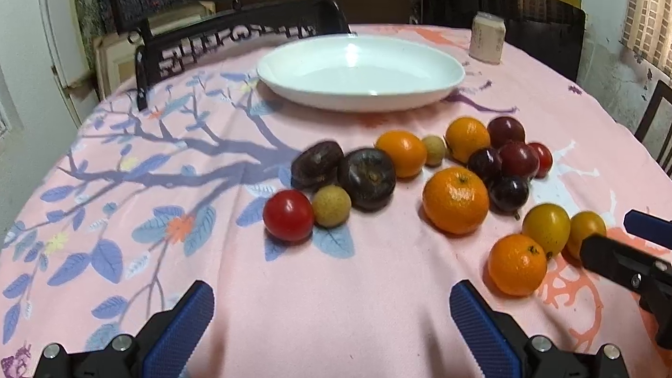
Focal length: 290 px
Question: Toward the white plate at (x=331, y=72): does the dark fruit at (x=366, y=171) go closer to the camera or farther from the camera?
Answer: farther

Question: If you start at the dark fruit at (x=366, y=171) and move toward the white plate at (x=331, y=72) in the picture, do you go down or up?
Answer: up

Question: Would a 2 centimeters gap between the fingers be wide enough for the dark fruit at (x=366, y=171)? Write 1 for yes and 0 for no.
Answer: 0

